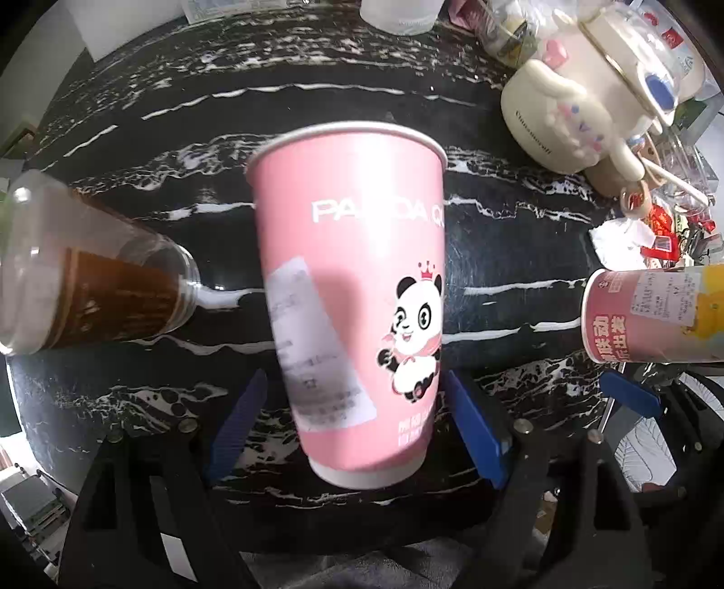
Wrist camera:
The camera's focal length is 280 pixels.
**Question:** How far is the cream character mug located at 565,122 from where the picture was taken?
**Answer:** 10.8 cm

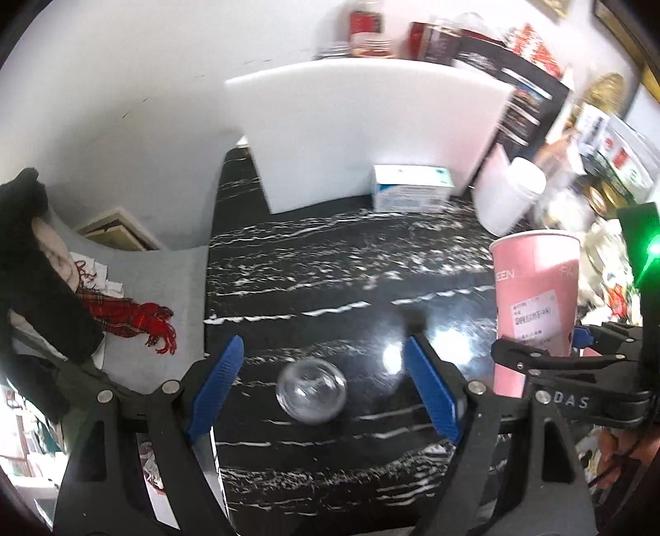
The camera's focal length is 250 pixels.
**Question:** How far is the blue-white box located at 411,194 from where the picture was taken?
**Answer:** 36.4 cm

